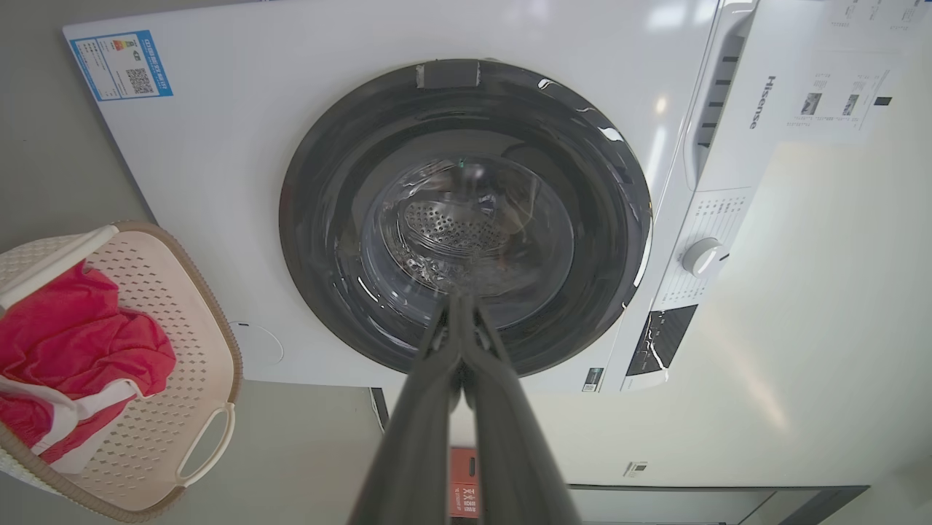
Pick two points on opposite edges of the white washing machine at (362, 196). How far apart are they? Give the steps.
Physical size ≈ 87.9 cm
Opposite edges: (143, 196), (750, 196)
Size in the image = 750 − 143 = 607 px
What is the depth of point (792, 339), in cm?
81.2
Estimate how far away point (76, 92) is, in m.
0.435
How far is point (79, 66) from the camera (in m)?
0.421
